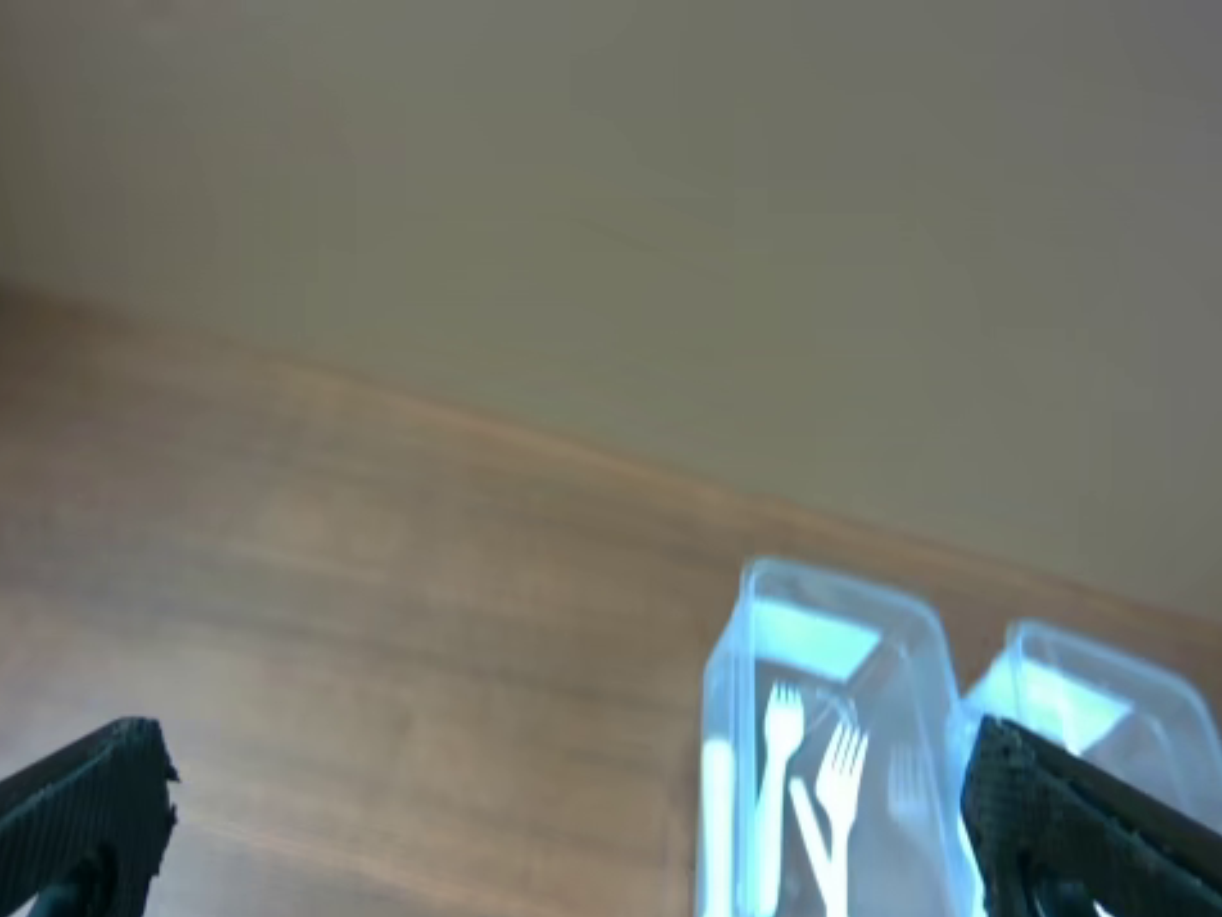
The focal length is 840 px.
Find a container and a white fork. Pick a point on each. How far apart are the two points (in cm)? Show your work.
Container: pixel (830, 684), depth ≈ 58.1 cm
White fork: pixel (784, 715), depth ≈ 55.8 cm
Gap in the image plane ≈ 4.1 cm
Depth gap = 58.1 − 55.8 = 2.3 cm
Distance = √(gap in the image plane² + depth gap²) = √(4.1² + 2.3²) = 4.7 cm
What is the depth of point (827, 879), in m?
0.483
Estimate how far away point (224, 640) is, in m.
0.502
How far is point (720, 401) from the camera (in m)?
0.656
